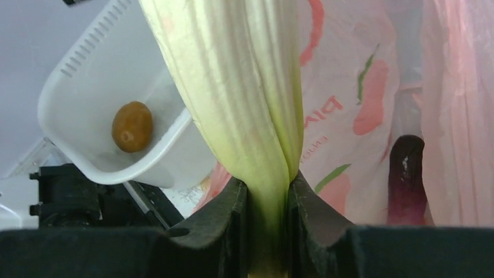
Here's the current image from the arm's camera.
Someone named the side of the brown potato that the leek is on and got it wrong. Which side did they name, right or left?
left

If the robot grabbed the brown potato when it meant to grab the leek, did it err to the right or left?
left

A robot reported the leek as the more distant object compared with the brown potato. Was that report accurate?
no

